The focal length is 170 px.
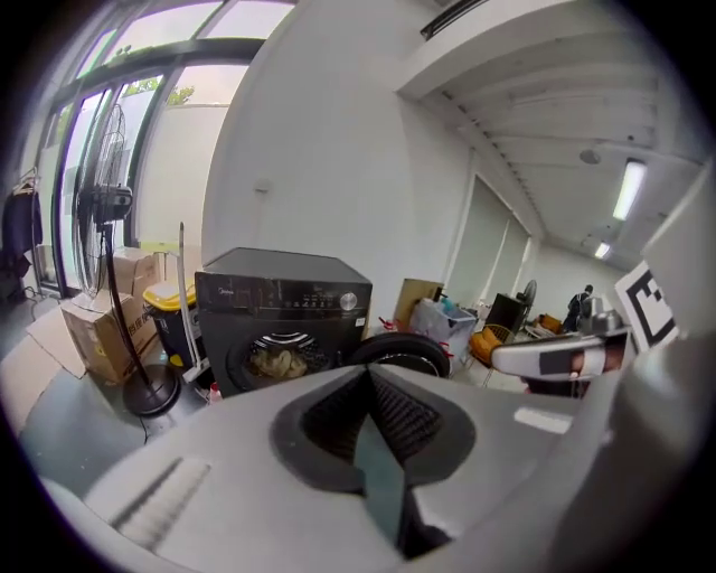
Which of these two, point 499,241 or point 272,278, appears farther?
point 499,241

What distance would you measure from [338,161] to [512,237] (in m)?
3.718

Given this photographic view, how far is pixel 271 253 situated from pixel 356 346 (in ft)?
2.007

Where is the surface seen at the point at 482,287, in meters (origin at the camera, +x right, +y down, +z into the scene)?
(2.224, 0.029, 2.726)

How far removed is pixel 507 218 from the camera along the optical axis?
2438 mm

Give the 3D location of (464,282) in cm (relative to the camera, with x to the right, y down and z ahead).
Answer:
(159.3, -4.5, 238.3)

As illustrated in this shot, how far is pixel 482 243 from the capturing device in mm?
2285

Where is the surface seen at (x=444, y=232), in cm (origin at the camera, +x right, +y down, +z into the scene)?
(88.4, -57.2, 165.8)

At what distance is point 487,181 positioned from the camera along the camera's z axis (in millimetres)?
1867

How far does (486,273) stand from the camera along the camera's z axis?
2.621m

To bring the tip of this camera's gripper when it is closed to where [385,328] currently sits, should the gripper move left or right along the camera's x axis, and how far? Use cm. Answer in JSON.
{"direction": "right", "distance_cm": 17.0}

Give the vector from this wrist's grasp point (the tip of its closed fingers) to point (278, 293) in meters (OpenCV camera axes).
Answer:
(-0.259, -0.029, 0.361)

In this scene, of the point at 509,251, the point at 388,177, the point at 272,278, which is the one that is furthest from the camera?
the point at 509,251

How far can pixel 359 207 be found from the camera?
1210 millimetres

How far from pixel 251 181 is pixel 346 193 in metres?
0.652

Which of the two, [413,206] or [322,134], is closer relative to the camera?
[322,134]

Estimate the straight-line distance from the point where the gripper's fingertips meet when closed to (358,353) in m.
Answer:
0.531

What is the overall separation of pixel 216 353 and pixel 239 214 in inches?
34.50

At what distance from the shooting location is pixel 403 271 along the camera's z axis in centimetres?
158.3

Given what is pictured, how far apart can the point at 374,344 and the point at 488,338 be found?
171.3 centimetres

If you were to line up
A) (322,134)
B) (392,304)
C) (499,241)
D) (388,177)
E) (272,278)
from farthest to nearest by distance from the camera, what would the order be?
(499,241)
(392,304)
(388,177)
(322,134)
(272,278)

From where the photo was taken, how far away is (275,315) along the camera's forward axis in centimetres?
48.9

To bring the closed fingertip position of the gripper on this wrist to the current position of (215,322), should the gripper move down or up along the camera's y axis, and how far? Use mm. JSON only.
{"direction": "down", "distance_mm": 63}

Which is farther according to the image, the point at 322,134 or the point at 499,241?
the point at 499,241

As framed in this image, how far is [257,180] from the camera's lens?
0.876 meters

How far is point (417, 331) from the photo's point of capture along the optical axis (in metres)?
1.632

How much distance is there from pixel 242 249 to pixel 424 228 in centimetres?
149.0
